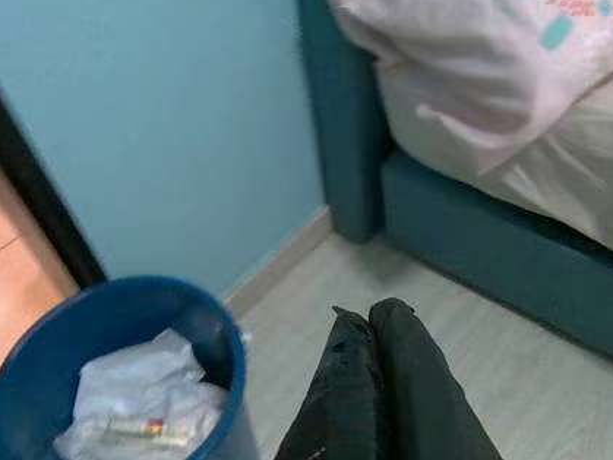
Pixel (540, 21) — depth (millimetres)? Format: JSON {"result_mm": 618}
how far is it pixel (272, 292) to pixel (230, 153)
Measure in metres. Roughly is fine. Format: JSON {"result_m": 0.31}
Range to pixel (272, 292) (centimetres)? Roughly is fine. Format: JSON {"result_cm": 109}
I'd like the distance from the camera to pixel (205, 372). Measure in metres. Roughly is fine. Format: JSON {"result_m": 0.85}
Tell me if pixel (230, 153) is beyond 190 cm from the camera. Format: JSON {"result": false}
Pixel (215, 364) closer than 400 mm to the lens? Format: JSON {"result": false}
